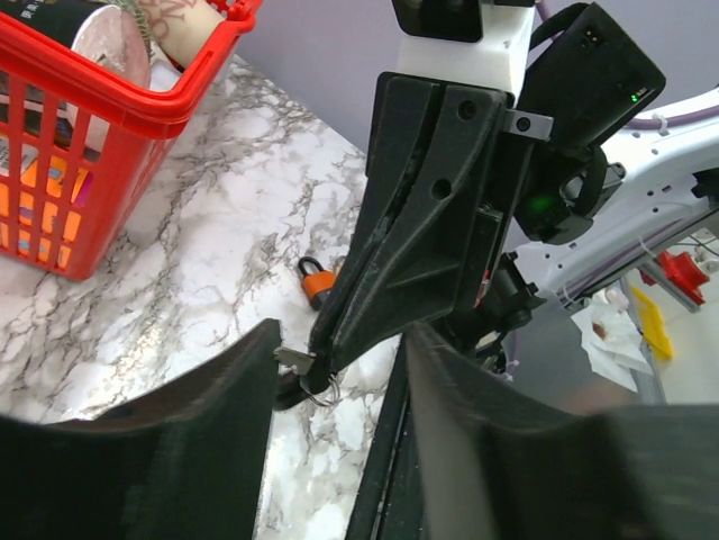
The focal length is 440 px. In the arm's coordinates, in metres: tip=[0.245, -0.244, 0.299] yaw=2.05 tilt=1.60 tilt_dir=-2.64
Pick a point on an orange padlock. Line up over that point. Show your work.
Orange padlock: at (318, 280)
Going straight down, the gripper lands at: (313, 360)
Error right in the picture ≈ 0.101 m
Error up in the picture ≈ 0.259 m
Picture right, in the arm's axes = (cos(yaw), sin(yaw)) = (cos(2.05), sin(2.05)) = (-0.461, 0.887)
Picture up, in the arm's axes = (-sin(yaw), cos(yaw)) = (-0.887, -0.461)
Move = error right · picture right + error up · picture up = 0.101 · (-0.461, 0.887) + 0.259 · (-0.887, -0.461) = (-0.276, -0.030) m
Goal = tip + move = (0.245, -0.244) + (-0.276, -0.030) = (-0.031, -0.274) m
Length of the move = √((-0.276)² + (-0.030)²) = 0.278 m
Lined up to begin with (within 0.02 m)? 0.278 ≥ 0.02, so no
